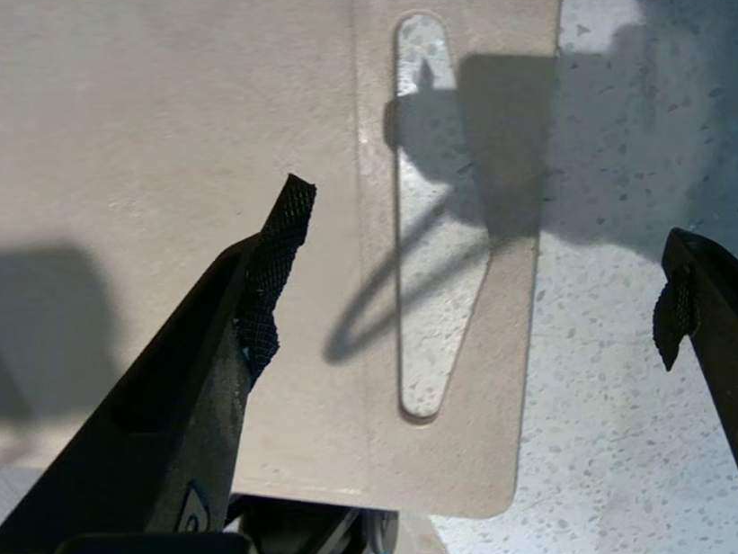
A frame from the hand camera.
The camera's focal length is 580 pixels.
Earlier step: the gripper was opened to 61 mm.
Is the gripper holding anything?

No, it's empty.

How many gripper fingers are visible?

Two.

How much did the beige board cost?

Can't tell from the photo.

Compute the depth of the countertop near (x=623, y=449) in camera coordinates. (Unit: mm) Format: JSON

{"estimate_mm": 227}

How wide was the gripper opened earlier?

The gripper was opened to 61 mm.

